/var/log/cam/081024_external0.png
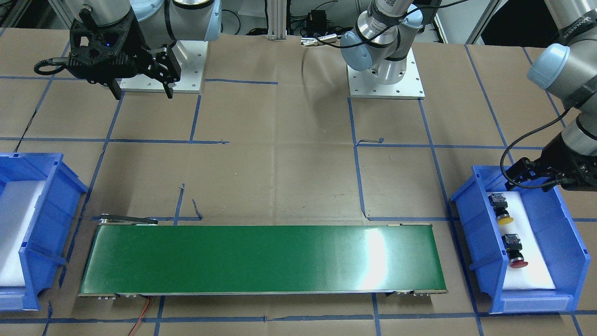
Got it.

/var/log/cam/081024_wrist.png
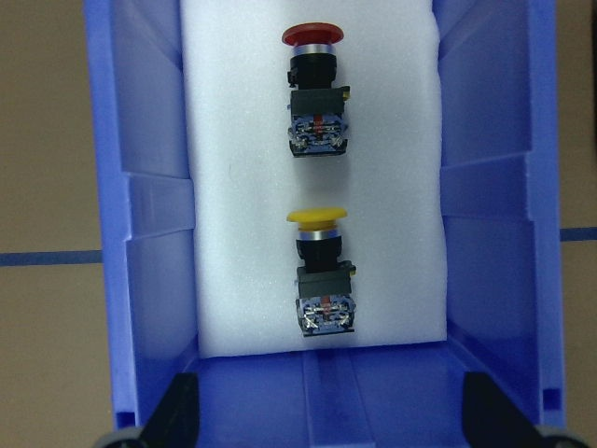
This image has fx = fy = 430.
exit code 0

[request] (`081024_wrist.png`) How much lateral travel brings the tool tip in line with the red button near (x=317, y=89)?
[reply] left 0.4 cm
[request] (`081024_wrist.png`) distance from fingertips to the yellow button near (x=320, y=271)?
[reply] approx. 11.4 cm
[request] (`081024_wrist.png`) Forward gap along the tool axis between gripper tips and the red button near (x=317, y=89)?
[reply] approx. 11.7 cm
